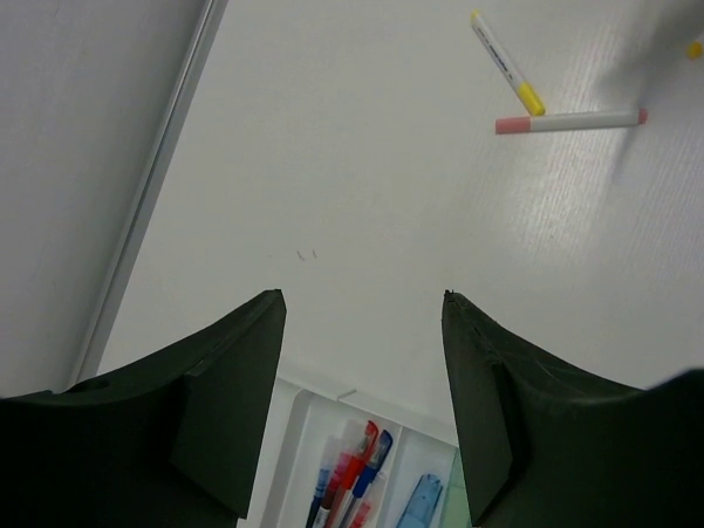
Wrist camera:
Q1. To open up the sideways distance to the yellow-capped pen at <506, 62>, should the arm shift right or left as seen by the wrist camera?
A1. Left.

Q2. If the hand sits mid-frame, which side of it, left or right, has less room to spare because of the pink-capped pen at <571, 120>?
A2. Right.

